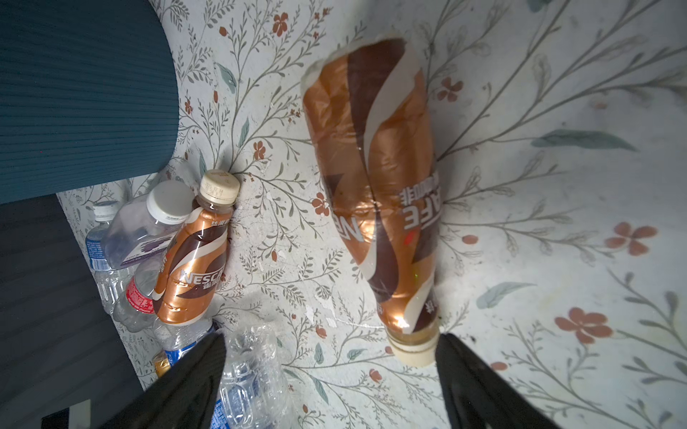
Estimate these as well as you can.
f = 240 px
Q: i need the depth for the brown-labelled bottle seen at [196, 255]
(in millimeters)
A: 229 mm
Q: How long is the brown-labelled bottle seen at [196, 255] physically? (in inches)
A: 6.4 in
